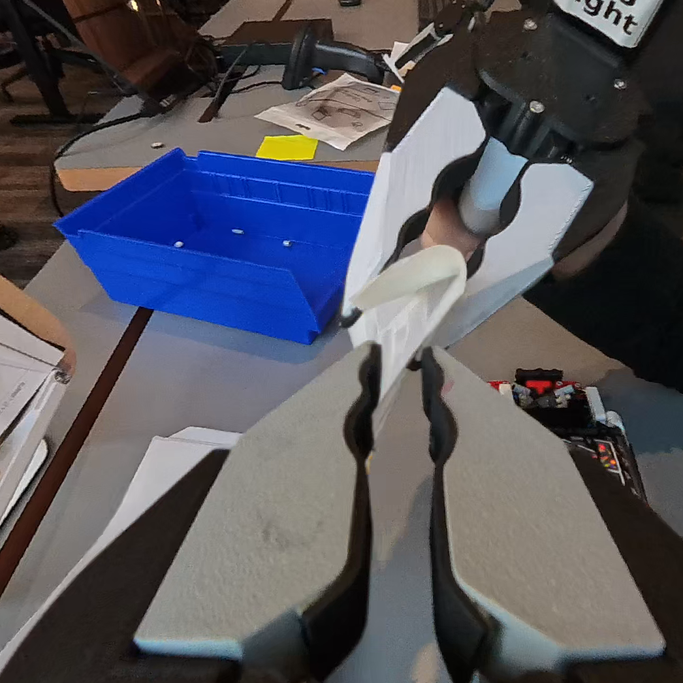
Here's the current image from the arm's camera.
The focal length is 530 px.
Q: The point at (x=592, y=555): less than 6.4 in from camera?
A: Yes
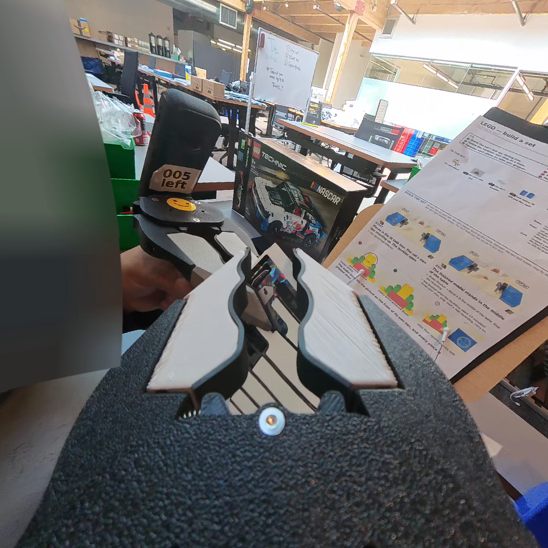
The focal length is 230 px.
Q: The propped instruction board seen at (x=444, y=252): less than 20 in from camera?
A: Yes
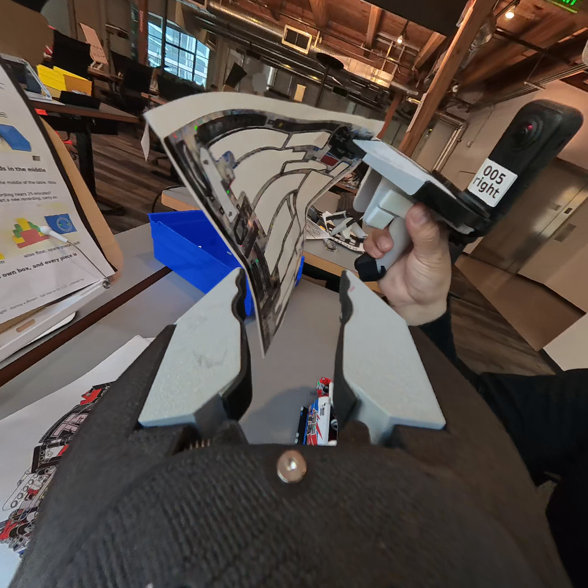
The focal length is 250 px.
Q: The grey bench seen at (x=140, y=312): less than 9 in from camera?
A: No
